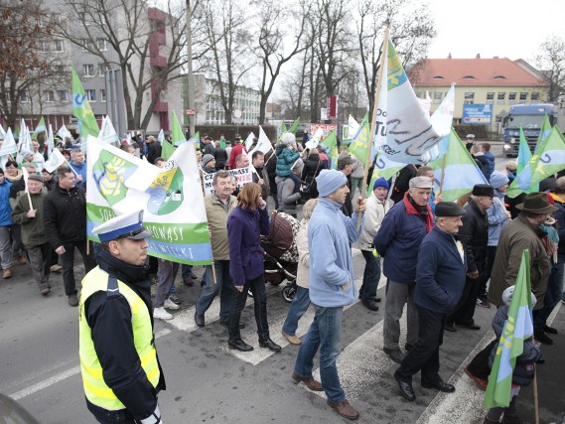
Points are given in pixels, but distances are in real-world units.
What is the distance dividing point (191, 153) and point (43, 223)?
320 centimetres

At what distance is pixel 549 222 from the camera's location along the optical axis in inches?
180

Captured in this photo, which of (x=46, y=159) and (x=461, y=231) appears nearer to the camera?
(x=461, y=231)

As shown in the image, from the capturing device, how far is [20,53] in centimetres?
965

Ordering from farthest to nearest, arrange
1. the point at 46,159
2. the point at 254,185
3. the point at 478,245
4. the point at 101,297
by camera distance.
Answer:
the point at 46,159 > the point at 478,245 > the point at 254,185 > the point at 101,297

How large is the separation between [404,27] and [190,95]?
1078 inches

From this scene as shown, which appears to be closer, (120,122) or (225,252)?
(225,252)

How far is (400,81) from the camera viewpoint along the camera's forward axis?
154 inches

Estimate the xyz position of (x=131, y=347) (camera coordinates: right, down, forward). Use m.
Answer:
(-0.75, 0.67, 1.99)

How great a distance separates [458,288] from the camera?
366cm

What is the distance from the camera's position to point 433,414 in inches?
143

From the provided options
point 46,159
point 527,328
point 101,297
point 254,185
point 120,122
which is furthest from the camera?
point 46,159

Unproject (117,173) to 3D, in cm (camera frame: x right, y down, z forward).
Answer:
(-205, -48, 497)

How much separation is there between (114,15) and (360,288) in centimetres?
3642

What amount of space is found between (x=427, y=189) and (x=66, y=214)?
15.7 feet

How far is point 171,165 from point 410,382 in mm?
3449

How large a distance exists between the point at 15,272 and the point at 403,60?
127 feet

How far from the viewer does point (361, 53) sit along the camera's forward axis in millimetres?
38975

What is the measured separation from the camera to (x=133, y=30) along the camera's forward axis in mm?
30443

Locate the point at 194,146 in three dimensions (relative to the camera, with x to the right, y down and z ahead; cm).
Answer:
(-102, -75, 463)

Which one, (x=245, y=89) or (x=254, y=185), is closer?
(x=254, y=185)

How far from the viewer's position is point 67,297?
20.0 ft

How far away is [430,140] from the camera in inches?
162
